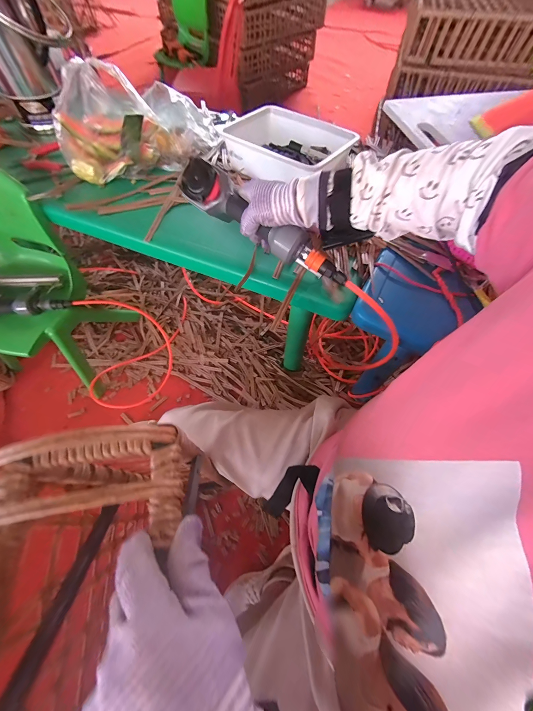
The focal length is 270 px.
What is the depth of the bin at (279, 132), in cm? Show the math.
Endpoints: (217, 126), (359, 140)
True size ≈ 34.1 cm
Size in pixels = √((359 - 217)² + (140 - 126)²) = 143 px
Distance = focal length × true size / size in pixels = 270 × 34.1 / 143 = 64.4 cm
